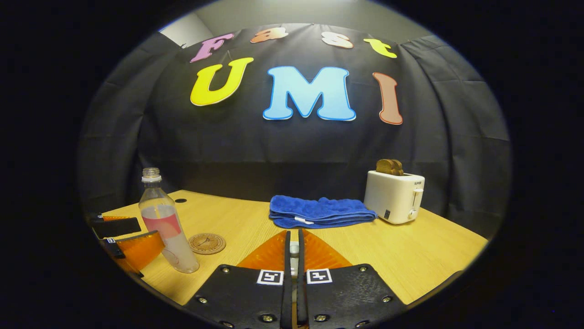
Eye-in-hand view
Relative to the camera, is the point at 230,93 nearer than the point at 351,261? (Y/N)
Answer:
N
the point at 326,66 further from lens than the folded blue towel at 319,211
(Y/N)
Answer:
Y
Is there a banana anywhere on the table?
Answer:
No, there isn't a banana on the table.
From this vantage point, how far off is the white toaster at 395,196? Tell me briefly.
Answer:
Depth: 341 mm.
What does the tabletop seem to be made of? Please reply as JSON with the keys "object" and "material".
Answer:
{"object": "tabletop", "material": "wood"}
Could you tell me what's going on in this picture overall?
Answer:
A gripper with black and orange fingers reaches over a light-coloured table holding a clear bottle with a pink label, a round brown disc, a folded blue towel and a white toaster with something brown sticking out of it. Behind the table hangs a dark cloth decorated with big colourful letters that spell "Fast UMI".
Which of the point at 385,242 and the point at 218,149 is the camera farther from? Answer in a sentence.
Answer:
The point at 218,149 is more distant.
